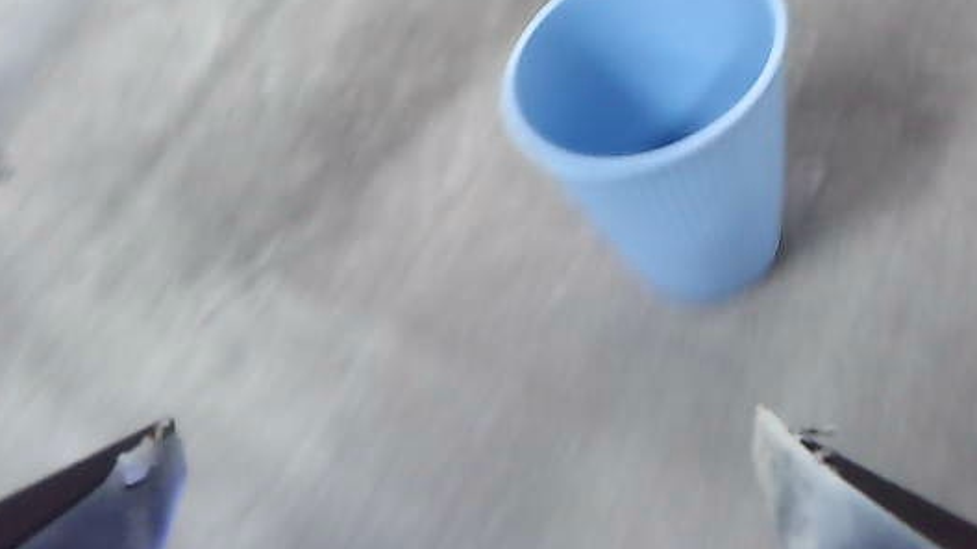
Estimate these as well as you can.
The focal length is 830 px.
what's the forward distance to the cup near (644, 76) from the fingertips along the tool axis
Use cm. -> About 18.4 cm.
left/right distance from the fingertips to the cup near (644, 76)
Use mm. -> Right by 59 mm.
